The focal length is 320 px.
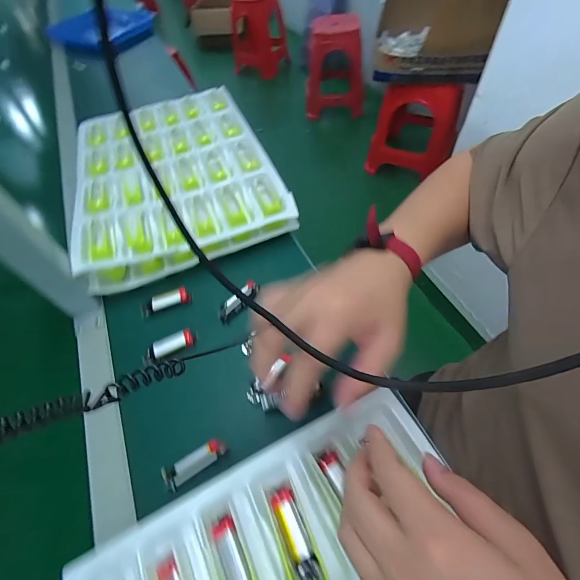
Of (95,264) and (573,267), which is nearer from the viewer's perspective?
(573,267)

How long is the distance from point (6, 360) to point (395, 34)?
6.012 feet

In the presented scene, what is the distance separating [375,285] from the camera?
26.0 centimetres

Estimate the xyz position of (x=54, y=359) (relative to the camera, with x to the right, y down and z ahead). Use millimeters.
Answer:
(-416, 123, 568)

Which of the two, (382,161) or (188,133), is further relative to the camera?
(382,161)

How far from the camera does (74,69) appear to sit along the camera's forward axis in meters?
1.01

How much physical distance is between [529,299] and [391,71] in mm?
1372

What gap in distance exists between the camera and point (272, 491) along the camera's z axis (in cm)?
27.8

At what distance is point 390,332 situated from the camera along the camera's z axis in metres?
0.25

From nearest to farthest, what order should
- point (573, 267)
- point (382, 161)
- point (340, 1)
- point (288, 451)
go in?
1. point (573, 267)
2. point (288, 451)
3. point (382, 161)
4. point (340, 1)

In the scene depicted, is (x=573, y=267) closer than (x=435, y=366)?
Yes

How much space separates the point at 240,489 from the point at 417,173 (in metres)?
1.79

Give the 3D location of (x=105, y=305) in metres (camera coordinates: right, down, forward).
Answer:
(-0.260, 0.021, 0.452)

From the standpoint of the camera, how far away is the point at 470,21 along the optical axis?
3.618 feet

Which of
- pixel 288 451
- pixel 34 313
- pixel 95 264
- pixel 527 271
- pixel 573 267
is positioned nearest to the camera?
pixel 573 267

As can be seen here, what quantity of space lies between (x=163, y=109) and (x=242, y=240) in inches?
17.70

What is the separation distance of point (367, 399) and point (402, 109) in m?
1.79

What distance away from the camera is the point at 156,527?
270 mm

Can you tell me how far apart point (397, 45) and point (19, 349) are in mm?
1721

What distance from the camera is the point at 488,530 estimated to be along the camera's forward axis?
175 millimetres

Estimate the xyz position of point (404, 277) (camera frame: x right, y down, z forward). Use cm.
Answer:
(9.6, -1.1, 26.8)

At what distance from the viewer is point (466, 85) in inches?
53.21

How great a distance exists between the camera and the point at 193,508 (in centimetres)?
27.6
